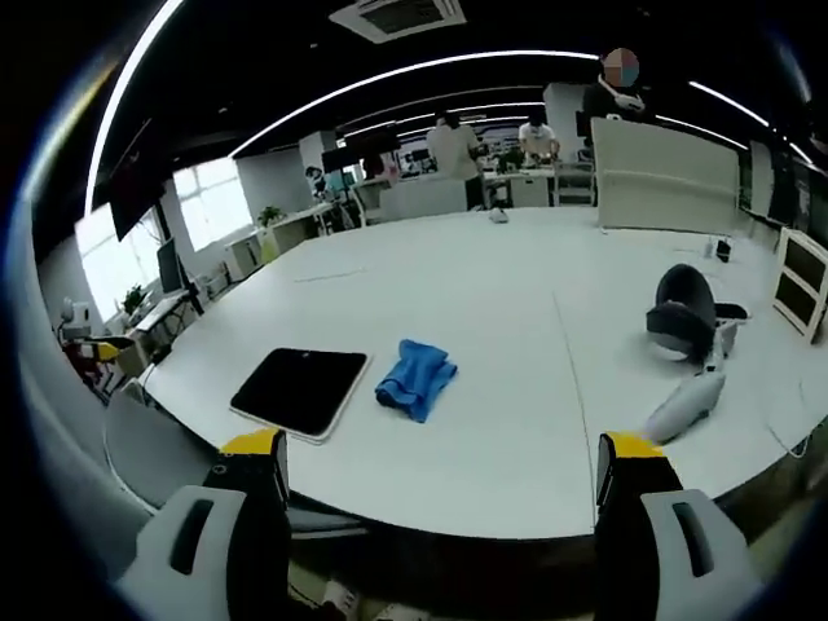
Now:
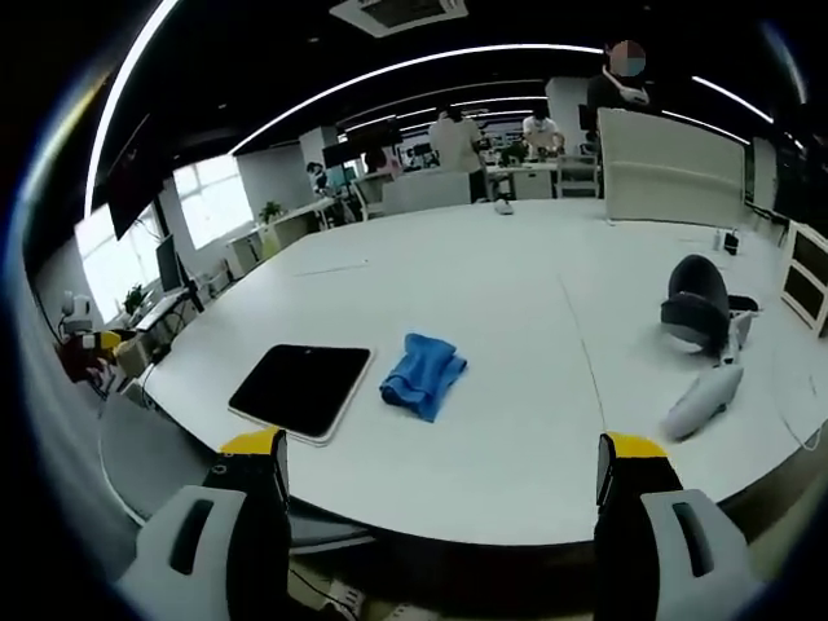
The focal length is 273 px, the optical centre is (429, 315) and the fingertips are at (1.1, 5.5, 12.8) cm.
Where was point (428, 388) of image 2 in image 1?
[421, 391]
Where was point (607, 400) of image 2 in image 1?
[589, 406]
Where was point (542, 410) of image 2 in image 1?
[528, 414]
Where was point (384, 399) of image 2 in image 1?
[379, 400]
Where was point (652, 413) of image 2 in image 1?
[634, 418]
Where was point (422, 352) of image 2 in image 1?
[414, 357]
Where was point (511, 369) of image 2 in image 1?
[500, 374]
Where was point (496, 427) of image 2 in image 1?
[483, 428]
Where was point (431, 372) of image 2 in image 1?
[424, 376]
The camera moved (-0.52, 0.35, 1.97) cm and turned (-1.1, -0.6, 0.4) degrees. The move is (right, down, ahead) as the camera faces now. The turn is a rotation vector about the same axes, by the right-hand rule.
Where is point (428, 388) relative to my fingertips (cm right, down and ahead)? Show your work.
In image 1: (421, 391)
Lens distortion: small
Without the rotation = (421, 391) rotated by (1.1, 0.6, -0.4) degrees = (424, 385)
Parallax in x = 424 − 428 = -4 px, too small to triangulate
Estimated depth ≈ 28.8 cm
Right of the camera ≈ -0.1 cm
Down from the camera ≈ 8.0 cm
Offset = (right, down, depth) − fingertips = (-0.1, 8.0, 28.8) − (1.1, 5.5, 12.8) = (-1.2, 2.5, 16.0) cm
If I closed now, would that point be between the fingertips? no
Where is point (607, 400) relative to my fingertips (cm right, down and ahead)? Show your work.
In image 1: (589, 406)
Lens distortion: too large to triangulate
Estimated depth ≈ 22.8 cm
Right of the camera ≈ 18.3 cm
Down from the camera ≈ 8.8 cm
Offset = (right, down, depth) − fingertips = (18.3, 8.8, 22.8) − (1.1, 5.5, 12.8) = (17.2, 3.3, 10.0) cm
If I closed now, would that point be between the fingertips? no
